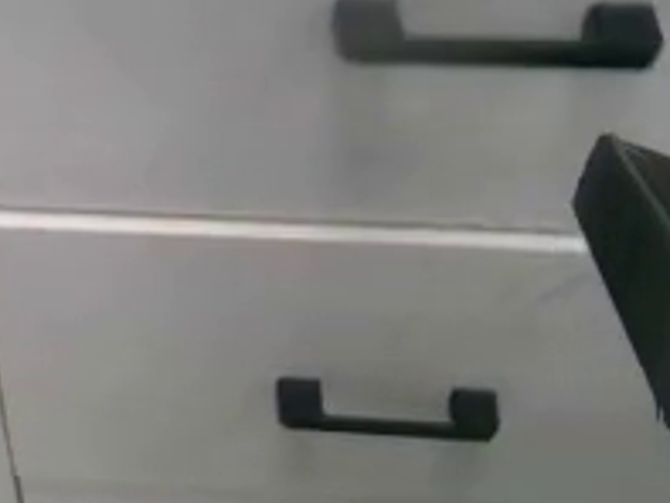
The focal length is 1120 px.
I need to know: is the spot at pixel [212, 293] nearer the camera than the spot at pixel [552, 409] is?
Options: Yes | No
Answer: Yes
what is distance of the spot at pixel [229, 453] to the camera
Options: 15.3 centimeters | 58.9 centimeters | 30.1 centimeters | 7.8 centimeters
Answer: 58.9 centimeters
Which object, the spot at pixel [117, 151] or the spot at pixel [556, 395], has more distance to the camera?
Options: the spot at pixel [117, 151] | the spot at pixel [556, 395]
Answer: the spot at pixel [556, 395]
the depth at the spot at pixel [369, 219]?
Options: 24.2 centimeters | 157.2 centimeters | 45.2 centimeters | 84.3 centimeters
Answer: 45.2 centimeters
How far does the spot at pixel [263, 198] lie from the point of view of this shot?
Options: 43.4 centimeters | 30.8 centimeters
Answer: 43.4 centimeters
